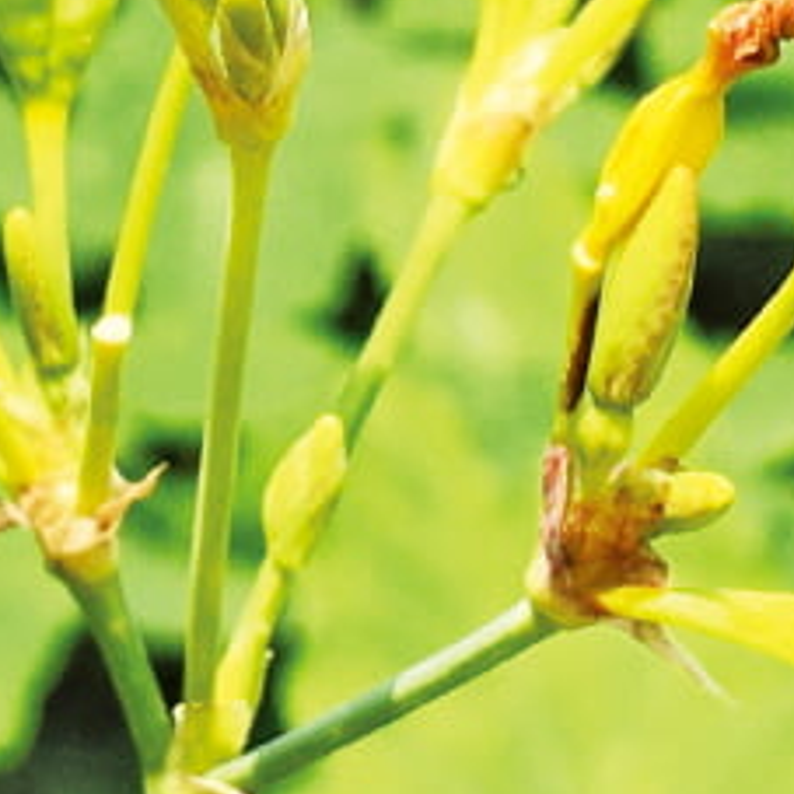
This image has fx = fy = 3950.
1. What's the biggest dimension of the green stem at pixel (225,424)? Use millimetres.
32 millimetres.
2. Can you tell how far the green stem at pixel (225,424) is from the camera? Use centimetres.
22.8 centimetres.
